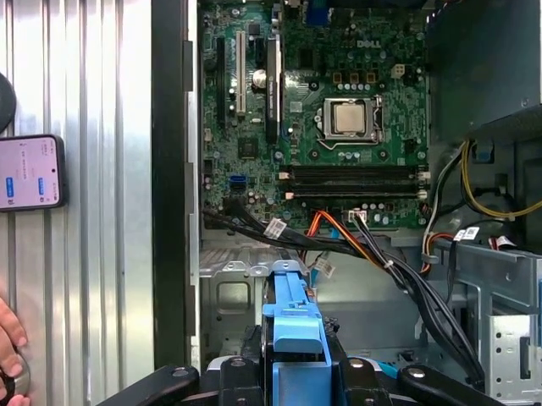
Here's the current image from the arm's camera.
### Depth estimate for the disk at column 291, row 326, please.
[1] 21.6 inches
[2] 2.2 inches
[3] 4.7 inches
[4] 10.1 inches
3

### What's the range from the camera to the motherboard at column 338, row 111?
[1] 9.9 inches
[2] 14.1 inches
2

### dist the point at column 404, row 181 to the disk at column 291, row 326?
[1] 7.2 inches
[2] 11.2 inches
2

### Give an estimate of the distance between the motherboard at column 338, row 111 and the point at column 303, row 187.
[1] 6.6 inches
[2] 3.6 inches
2

